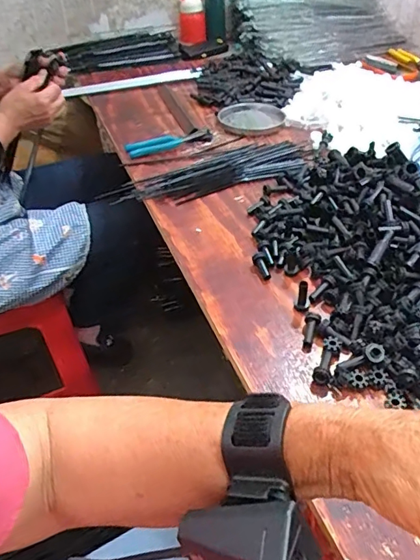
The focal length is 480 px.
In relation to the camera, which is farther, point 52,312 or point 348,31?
point 348,31

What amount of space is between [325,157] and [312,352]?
16.27 inches

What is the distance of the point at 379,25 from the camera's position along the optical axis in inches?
50.58

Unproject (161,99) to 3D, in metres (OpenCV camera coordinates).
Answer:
(-0.107, -0.402, 1.048)

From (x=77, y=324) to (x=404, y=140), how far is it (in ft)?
2.645

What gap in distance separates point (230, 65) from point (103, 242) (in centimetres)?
57.4

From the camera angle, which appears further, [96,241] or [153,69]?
[153,69]

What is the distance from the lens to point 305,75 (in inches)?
41.90

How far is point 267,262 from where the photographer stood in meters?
0.596

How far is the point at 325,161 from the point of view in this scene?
774 millimetres

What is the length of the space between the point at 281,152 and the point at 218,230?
0.788 feet

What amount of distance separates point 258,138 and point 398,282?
1.492ft

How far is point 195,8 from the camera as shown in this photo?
131.4 cm

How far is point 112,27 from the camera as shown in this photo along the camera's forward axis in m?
1.323

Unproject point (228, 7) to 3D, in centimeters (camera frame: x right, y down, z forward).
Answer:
(5.3, -79.0, 133.7)

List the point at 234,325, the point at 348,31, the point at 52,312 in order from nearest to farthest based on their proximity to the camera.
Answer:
1. the point at 234,325
2. the point at 52,312
3. the point at 348,31

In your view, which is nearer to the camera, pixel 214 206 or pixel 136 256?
pixel 214 206

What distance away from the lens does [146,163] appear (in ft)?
2.713

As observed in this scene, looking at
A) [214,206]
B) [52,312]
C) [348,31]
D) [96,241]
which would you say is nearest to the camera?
[214,206]

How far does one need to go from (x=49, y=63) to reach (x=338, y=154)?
54.7 cm

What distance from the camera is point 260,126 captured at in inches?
36.26

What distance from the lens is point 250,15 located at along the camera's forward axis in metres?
1.270

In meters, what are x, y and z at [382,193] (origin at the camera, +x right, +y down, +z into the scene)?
(0.235, -0.119, 0.634)
